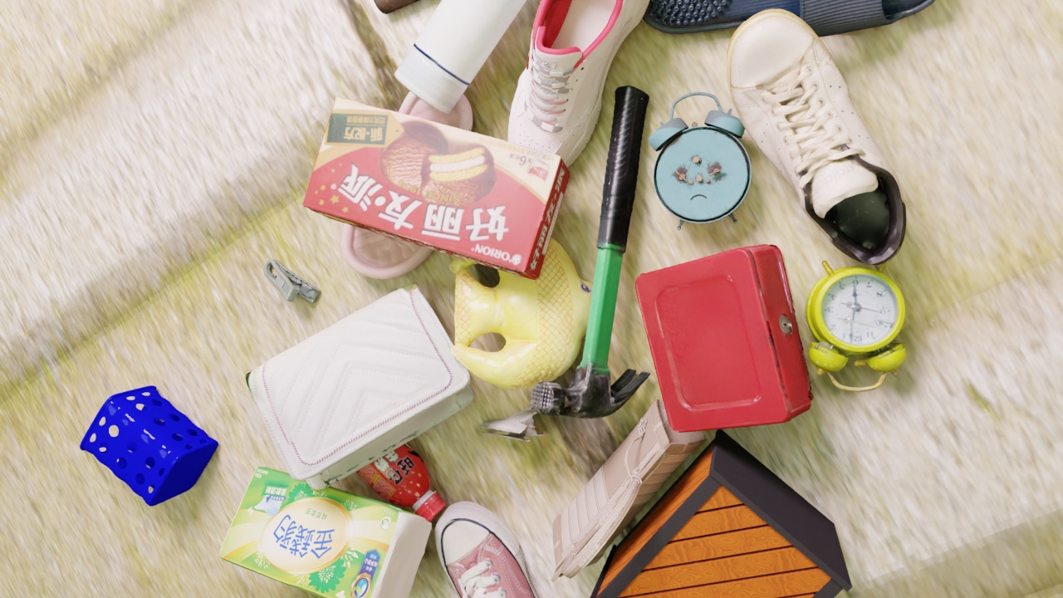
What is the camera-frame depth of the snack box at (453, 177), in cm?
73.1
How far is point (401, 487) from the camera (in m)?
0.802
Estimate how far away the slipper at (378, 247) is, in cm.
80.2
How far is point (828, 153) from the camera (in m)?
0.593
